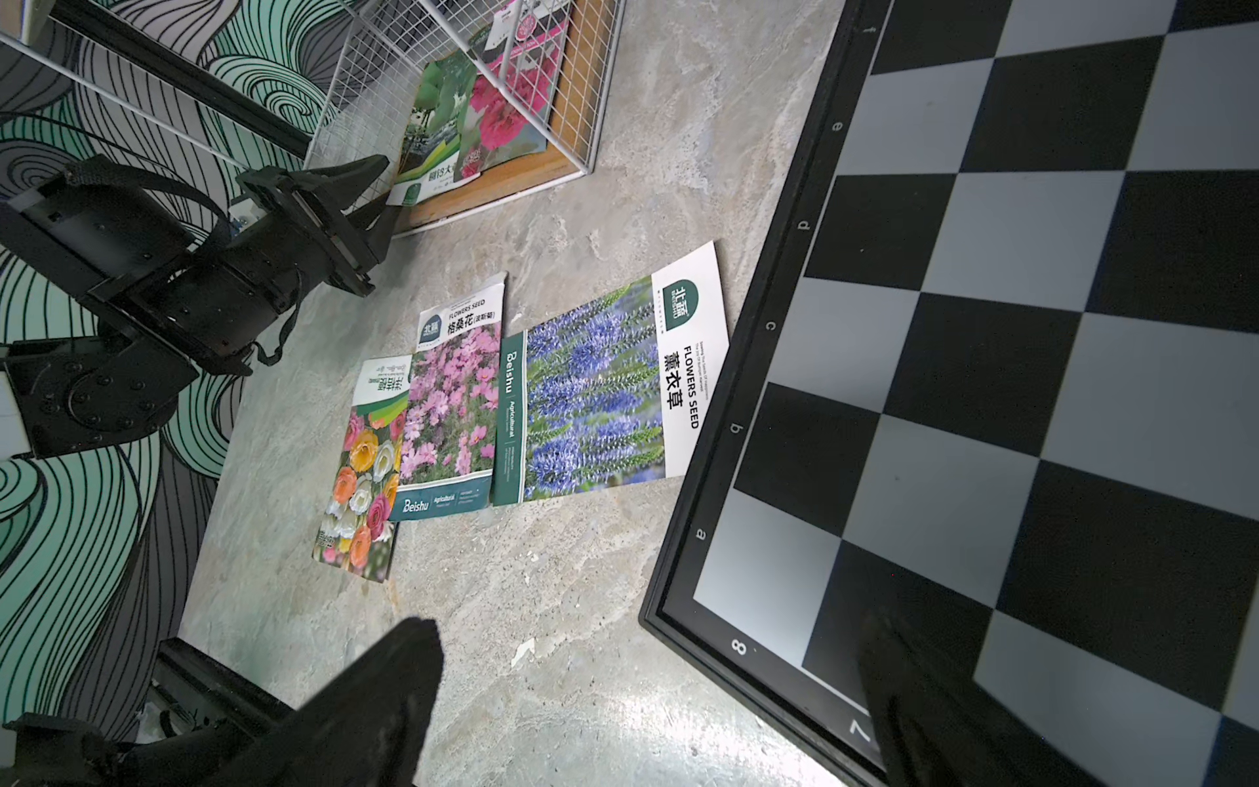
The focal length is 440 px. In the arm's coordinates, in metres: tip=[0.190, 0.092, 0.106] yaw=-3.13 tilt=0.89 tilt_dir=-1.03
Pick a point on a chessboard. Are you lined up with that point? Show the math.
Chessboard: at (977, 454)
Spot straight below the gripper: (749, 595)
Error right in the image ≈ 0.069 m
Error up in the image ≈ 0.040 m
Image right, in the arm's axes = (cos(yaw), sin(yaw)) = (cos(-3.13), sin(-3.13)) = (-1.000, -0.012)
Image up, in the arm's axes = (-sin(yaw), cos(yaw)) = (0.012, -1.000)
Move = error right * image right + error up * image up = 0.069 * (-1.000, -0.012) + 0.040 * (0.012, -1.000) = (-0.069, -0.041) m
Target = tip + move = (0.190, 0.092) + (-0.069, -0.041) = (0.121, 0.051) m
Distance to move = sqrt((-0.069)^2 + (-0.041)^2) = 0.080 m
Lined up (within 0.02 m)? 0.080 >= 0.02, so no
